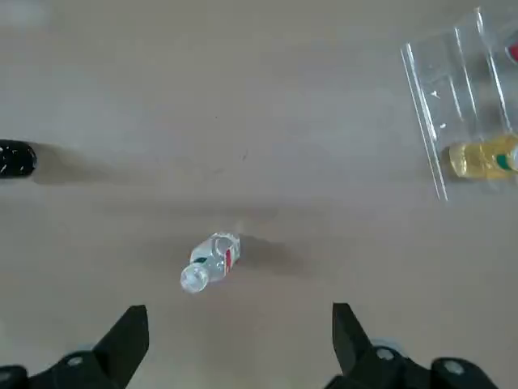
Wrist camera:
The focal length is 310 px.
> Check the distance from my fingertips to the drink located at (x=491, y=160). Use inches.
The gap is 17.7 in.
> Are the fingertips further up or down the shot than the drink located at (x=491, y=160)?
The fingertips are further down in the shot.
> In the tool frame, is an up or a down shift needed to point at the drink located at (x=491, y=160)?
Move the gripper up.
